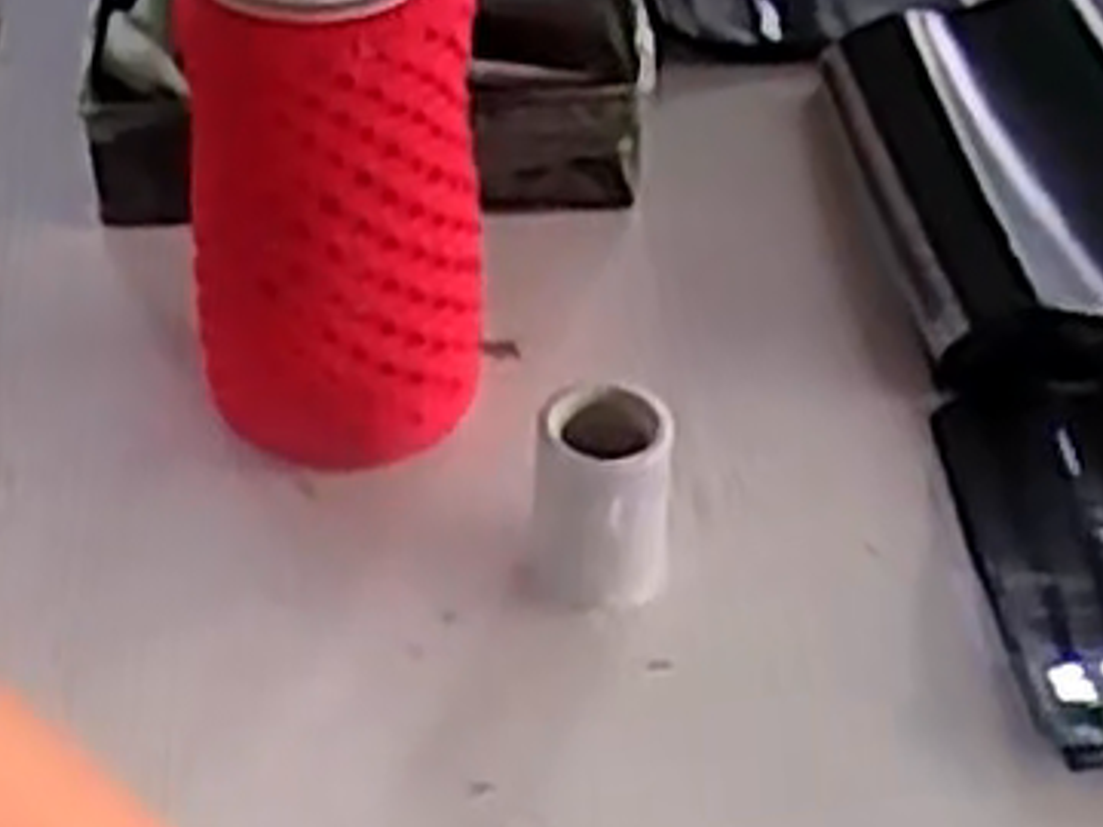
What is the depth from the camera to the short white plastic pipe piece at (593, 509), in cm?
62.9
